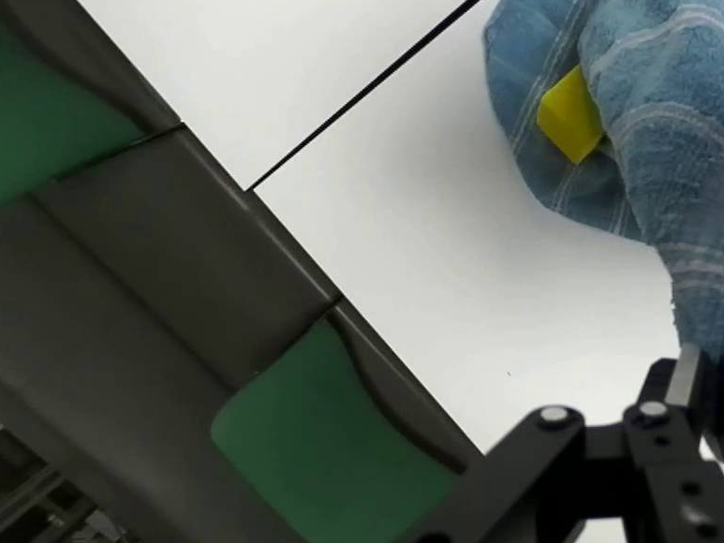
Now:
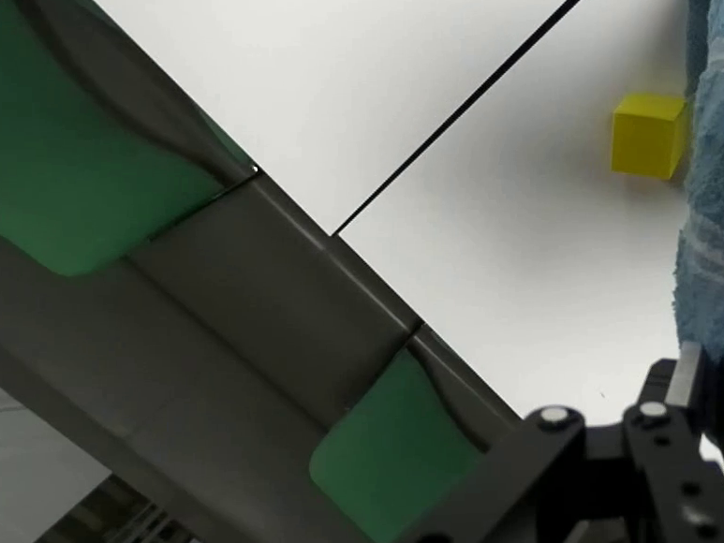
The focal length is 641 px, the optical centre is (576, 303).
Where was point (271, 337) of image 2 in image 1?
[186, 296]
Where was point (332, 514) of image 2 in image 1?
[239, 483]
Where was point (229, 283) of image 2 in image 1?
[145, 236]
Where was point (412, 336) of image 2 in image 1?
[333, 306]
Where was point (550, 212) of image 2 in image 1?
[466, 186]
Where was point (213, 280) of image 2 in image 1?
[127, 231]
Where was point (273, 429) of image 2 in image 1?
[182, 392]
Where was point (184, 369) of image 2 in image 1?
[89, 322]
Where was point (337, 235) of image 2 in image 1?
[252, 191]
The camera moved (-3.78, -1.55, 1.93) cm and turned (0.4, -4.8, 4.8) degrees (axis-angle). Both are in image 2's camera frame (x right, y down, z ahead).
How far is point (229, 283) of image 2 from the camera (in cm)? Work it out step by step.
Match in image 1: (145, 236)
Lens distortion: small
Corrected for the turn = (145, 236) rotated by (-0.4, 4.8, -4.8) degrees = (216, 276)
Parallax in x = 216 − 229 = -13 px
Pixels from centre = 216 − 576 = -360 px
Depth = (focal length × move right − pixels from centre × move ahead) ÷ parallax = (641 × (-3.78) − (-360) × 1.93) ÷ (-13) = (-2422.98 − (-694.8)) ÷ (-13) = -1728.18 ÷ (-13) = 132.9 cm
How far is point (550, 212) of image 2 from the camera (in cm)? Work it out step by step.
Match in image 1: (466, 186)
Lens distortion: small
Corrected for the turn = (466, 186) rotated by (-0.4, 4.8, -4.8) degrees = (512, 199)
Parallax in x = 512 − 550 = -38 px
Pixels from centre = 512 − 576 = -64 px
Depth = (focal length × move right − pixels from centre × move ahead) ÷ parallax = (641 × (-3.78) − (-64) × 1.93) ÷ (-38) = (-2422.98 − (-123.52)) ÷ (-38) = -2299.46 ÷ (-38) = 60.5 cm
